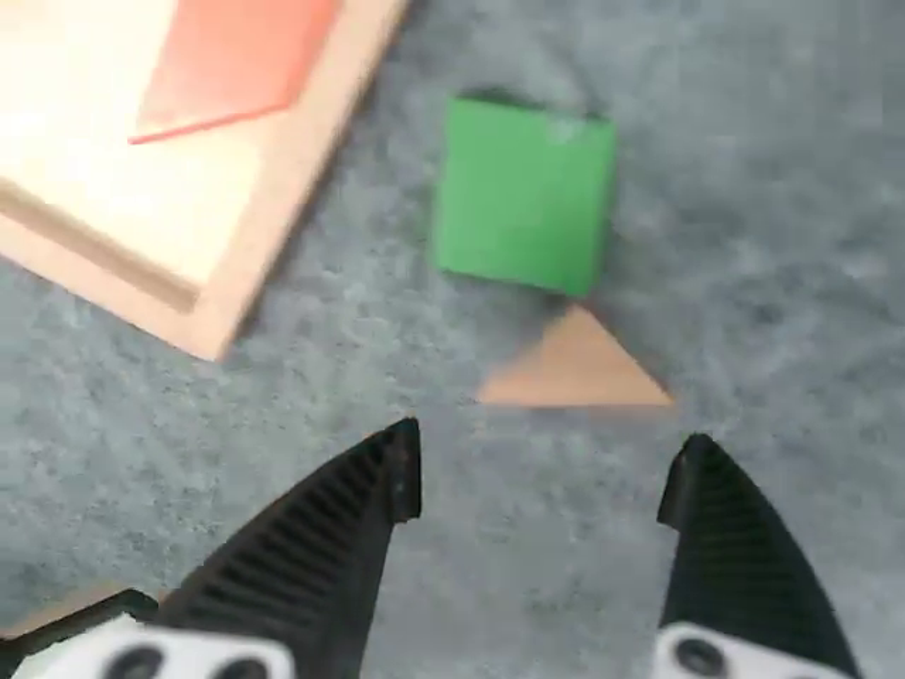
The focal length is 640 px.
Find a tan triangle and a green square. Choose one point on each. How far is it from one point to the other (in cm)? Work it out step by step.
Tan triangle: at (577, 368), depth ≈ 15.2 cm
Green square: at (525, 193), depth ≈ 13.6 cm
Difference in the image plane ≈ 4.1 cm
Depth difference = 15.2 - 13.6 = 1.6 cm
Total distance = sqrt(difference in the image plane^2 + depth difference^2) = sqrt(4.1^2 + 1.6^2) = 4.4 cm
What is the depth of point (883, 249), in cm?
14.6
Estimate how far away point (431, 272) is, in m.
0.15
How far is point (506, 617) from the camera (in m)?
0.20
